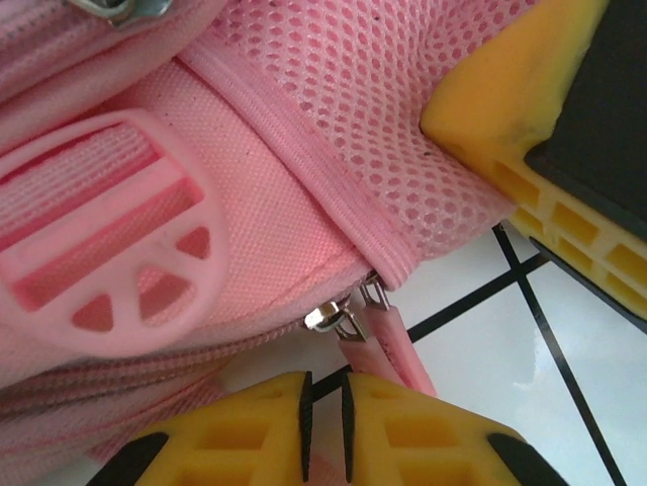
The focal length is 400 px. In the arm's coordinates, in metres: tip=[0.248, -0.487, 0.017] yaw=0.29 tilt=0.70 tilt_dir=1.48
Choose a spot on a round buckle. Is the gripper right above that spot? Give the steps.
Round buckle: at (132, 339)
Where the gripper would land: (320, 387)
Offset right in the image: about -0.039 m
Offset up in the image: about 0.014 m
Image right, in the arm's axes = (cos(yaw), sin(yaw)) = (cos(0.29), sin(0.29)) = (0.958, 0.286)
Image up, in the arm's axes = (-sin(yaw), cos(yaw)) = (-0.286, 0.958)
Move = offset right * image right + offset up * image up = -0.039 * (0.958, 0.286) + 0.014 * (-0.286, 0.958) = (-0.041, 0.002) m
Target = tip + move = (0.248, -0.487) + (-0.041, 0.002) = (0.207, -0.485) m
Distance to move = sqrt((-0.041)^2 + 0.002^2) = 0.041 m
Lined up (within 0.02 m)? 0.041 >= 0.02, so no
